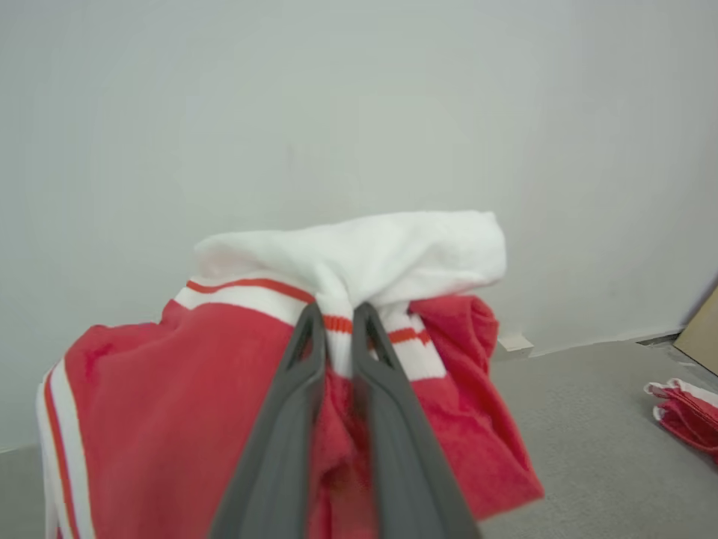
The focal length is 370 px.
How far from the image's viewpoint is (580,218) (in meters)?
0.76

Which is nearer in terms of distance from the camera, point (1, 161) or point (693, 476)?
point (1, 161)

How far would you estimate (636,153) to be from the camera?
0.72m

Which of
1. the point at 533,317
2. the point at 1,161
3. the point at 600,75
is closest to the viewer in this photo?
the point at 1,161

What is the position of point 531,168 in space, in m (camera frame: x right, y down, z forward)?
(0.293, -0.172, 0.651)

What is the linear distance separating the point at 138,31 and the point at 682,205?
107.8cm

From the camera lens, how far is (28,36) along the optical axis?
329 mm

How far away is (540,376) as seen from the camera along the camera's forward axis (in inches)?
23.36

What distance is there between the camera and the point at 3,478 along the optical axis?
0.32 meters

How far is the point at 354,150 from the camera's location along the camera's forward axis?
1.709ft

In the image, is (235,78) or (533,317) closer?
(235,78)

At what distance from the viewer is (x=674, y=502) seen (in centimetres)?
42.0

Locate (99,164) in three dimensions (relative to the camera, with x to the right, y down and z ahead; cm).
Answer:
(-31.1, -12.6, 41.1)

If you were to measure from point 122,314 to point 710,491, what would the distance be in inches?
30.93

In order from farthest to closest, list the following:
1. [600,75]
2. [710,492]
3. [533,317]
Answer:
[533,317] → [600,75] → [710,492]

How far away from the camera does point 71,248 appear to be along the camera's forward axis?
1.457 ft

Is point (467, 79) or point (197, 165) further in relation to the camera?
point (467, 79)

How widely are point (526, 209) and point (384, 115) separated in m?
0.34

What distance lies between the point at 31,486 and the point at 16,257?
0.900ft

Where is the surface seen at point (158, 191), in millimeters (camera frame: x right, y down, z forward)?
(-257, -100, 451)

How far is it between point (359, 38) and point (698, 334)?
1176 mm

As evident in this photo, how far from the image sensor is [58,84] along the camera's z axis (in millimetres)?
358

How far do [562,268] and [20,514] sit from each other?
91.6cm
